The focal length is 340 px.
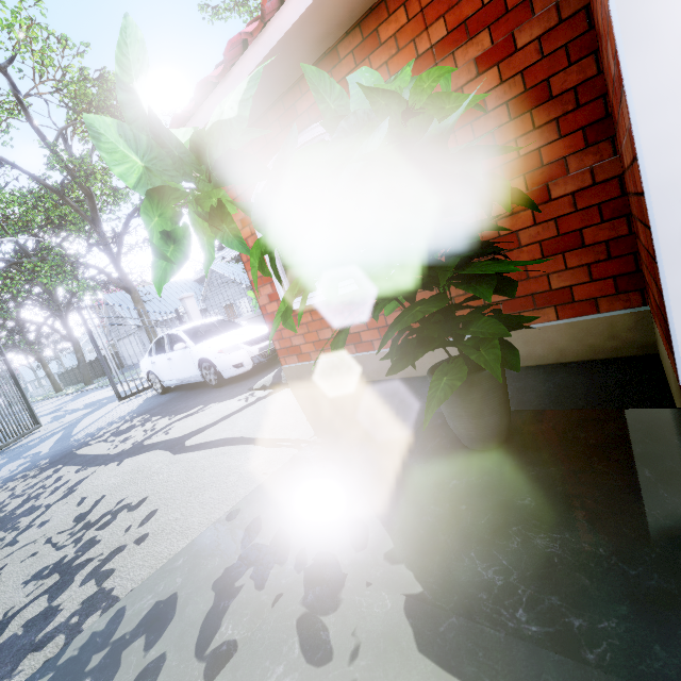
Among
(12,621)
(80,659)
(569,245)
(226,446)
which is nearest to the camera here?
(80,659)

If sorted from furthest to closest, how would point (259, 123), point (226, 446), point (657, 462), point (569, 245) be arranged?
point (259, 123), point (226, 446), point (569, 245), point (657, 462)

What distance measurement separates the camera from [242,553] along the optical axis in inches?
60.8

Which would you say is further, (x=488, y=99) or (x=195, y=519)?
(x=488, y=99)

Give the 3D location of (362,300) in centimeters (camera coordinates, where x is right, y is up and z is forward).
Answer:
(7, 13, 109)

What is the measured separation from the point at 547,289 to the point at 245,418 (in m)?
3.42

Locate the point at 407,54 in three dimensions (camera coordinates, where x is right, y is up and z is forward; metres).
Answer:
(0.52, 2.23, 2.66)

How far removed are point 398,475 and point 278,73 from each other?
3526 mm

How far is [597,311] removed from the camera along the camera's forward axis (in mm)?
2473

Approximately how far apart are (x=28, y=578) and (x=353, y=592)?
2628 mm

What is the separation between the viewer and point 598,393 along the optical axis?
2127 millimetres

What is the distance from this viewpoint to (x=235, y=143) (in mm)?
1506

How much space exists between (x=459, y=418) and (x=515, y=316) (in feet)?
1.42

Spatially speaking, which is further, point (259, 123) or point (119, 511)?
point (259, 123)

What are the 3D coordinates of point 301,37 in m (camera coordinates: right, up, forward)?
(-0.32, 2.46, 2.77)

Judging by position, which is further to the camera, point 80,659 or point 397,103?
point 80,659

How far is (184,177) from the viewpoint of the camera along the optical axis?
1.33 metres

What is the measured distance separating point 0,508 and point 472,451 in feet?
17.6

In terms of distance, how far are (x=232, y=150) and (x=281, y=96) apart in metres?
2.54

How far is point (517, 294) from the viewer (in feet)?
9.01

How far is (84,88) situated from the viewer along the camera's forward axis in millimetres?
11258

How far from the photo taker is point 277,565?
1.40m

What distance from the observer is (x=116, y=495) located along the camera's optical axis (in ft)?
10.3
